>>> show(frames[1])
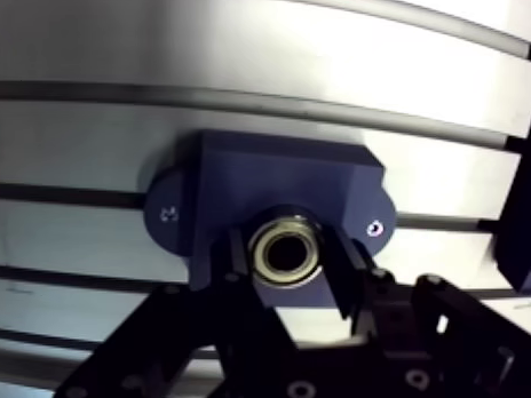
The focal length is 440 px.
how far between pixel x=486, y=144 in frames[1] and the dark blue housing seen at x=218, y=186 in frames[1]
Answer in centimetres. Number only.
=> 14.7
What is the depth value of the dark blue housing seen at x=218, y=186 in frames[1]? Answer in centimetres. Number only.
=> 16.8
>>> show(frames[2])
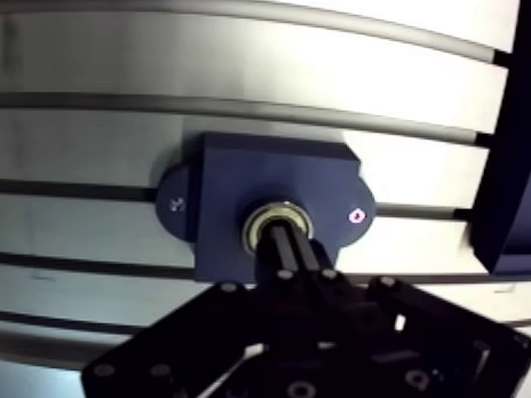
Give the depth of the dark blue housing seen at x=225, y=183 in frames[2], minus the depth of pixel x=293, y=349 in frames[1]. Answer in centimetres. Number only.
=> 10.5
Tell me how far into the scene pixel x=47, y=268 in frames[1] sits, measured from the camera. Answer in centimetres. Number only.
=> 20.4
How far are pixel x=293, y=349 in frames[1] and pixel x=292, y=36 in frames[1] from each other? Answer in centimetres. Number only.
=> 12.3
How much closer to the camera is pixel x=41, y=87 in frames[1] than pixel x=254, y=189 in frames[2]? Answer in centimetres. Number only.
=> 3.8
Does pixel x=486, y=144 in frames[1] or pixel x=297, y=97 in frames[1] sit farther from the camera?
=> pixel x=486, y=144 in frames[1]
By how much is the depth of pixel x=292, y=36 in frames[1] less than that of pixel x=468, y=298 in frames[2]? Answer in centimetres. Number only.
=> 12.7
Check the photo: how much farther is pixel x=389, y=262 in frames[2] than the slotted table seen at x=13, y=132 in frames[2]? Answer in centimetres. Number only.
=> 7.0
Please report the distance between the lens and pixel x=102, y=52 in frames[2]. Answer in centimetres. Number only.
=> 19.0
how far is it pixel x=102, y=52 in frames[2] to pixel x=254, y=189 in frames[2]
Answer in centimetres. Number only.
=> 9.8
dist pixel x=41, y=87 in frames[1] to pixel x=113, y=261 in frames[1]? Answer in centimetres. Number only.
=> 9.2
